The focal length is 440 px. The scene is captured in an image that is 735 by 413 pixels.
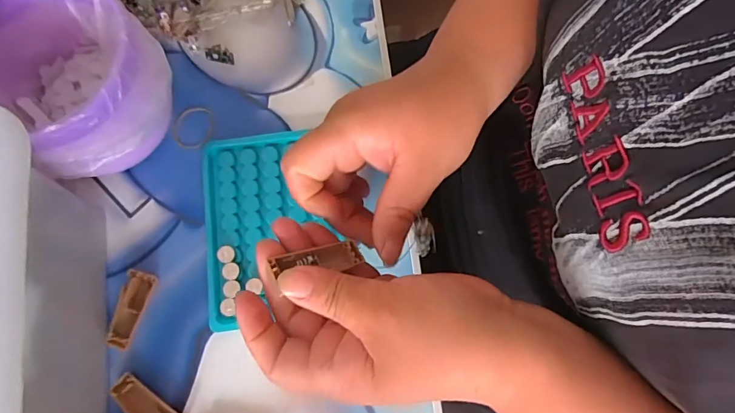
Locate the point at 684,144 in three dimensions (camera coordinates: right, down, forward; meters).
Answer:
(0.119, -0.023, 0.164)

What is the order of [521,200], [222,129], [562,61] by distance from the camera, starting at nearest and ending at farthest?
[562,61]
[521,200]
[222,129]

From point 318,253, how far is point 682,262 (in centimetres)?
15.9

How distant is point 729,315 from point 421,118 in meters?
0.14

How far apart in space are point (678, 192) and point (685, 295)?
0.125ft

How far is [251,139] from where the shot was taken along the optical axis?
314 millimetres

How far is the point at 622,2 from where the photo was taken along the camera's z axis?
180mm

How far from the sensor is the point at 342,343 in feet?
0.66

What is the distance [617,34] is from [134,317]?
1.028ft

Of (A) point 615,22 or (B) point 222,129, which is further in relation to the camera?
(B) point 222,129

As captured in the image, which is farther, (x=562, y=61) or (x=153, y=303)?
(x=153, y=303)

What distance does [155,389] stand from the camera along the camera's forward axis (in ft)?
0.93

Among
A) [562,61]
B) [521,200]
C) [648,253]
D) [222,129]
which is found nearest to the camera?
[648,253]

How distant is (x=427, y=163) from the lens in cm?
22.4

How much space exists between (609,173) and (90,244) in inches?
12.60

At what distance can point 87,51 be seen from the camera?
0.31 metres

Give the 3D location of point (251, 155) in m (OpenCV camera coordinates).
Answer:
(-0.083, -0.036, 0.314)

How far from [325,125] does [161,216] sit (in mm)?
159

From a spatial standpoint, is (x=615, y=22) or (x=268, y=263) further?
(x=268, y=263)

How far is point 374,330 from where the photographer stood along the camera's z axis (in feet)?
0.62

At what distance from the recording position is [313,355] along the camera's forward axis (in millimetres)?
210

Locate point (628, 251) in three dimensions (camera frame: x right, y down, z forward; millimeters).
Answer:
(107, 19, 180)

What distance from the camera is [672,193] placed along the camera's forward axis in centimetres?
16.6
